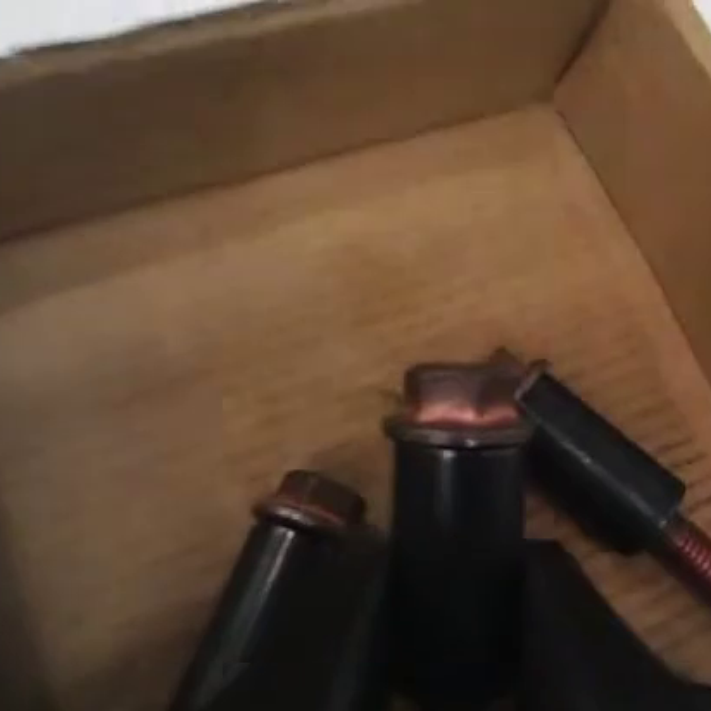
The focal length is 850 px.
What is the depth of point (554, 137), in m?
0.187
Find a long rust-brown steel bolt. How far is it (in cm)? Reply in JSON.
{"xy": [618, 490], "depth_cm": 14.7}
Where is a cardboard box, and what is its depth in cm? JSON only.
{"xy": [185, 242], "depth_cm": 16.3}
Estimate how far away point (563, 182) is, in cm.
18.4
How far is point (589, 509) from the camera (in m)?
0.150
